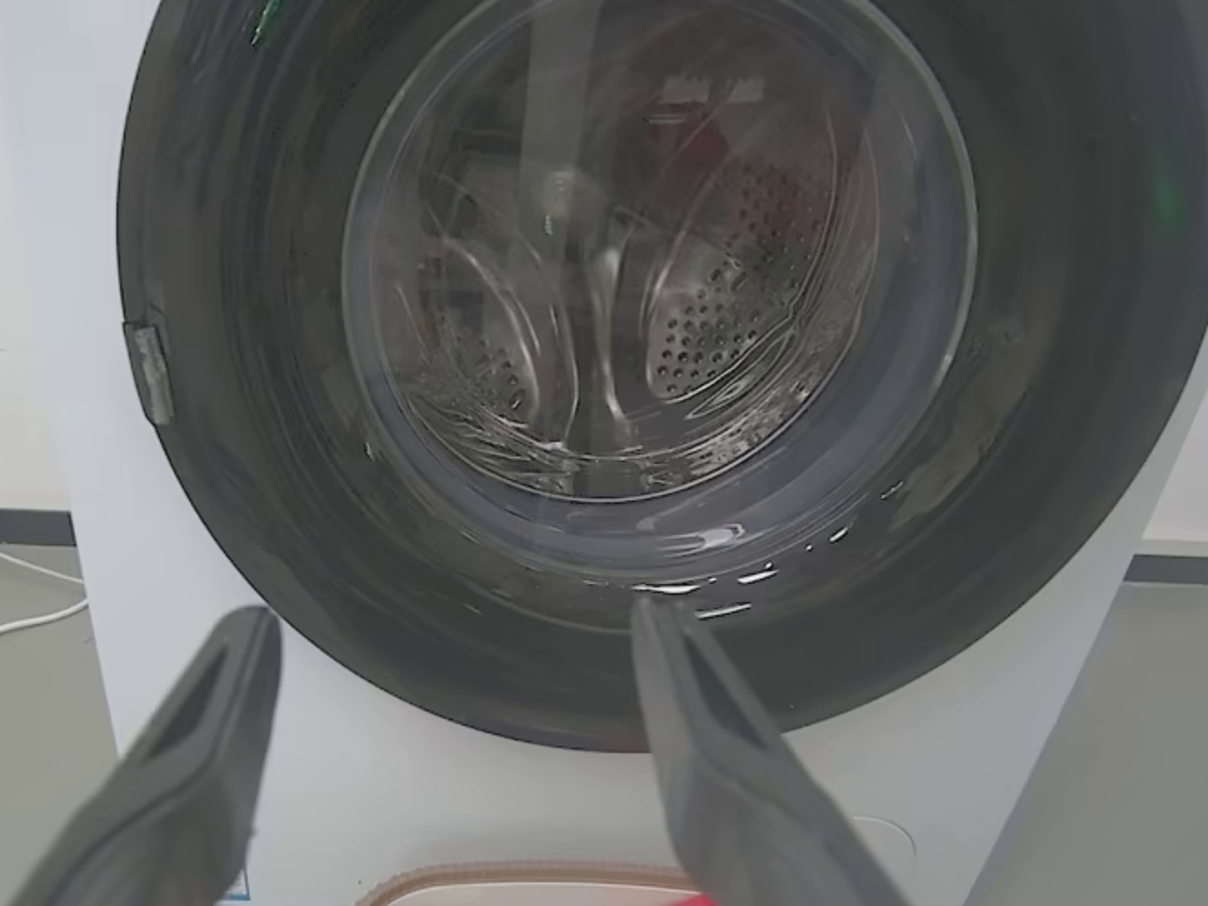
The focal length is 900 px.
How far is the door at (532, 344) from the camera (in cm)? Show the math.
Real size ≈ 49.5 cm
Edges: (126, 344), (1197, 344)
Size in the image = 1197 - 126 = 1071 px
Depth = focal length * real size / size in the image = 900 * 49.5 / 1071 = 41.6 cm
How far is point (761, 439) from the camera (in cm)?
52.3
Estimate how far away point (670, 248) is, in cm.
46.7
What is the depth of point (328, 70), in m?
0.378
